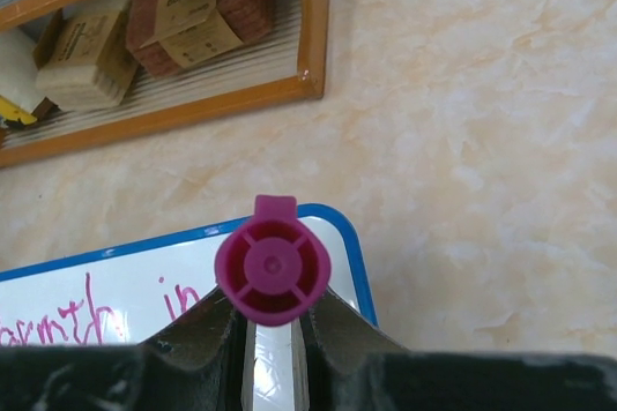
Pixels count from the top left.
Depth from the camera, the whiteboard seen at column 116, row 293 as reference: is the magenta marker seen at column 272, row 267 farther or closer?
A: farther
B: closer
B: closer
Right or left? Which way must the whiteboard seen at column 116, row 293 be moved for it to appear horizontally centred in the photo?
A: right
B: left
A: right
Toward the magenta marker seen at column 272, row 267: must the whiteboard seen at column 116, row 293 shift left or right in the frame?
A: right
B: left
A: right
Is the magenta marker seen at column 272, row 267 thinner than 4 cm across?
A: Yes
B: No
A: Yes
